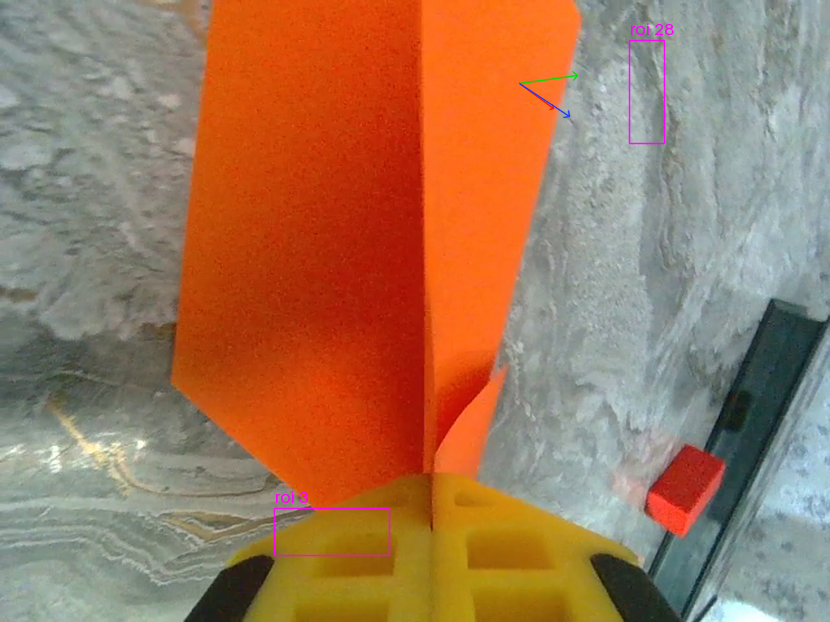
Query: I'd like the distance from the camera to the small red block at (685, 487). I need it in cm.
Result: That's 36.8 cm.
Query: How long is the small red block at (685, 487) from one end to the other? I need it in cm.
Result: around 6.7 cm
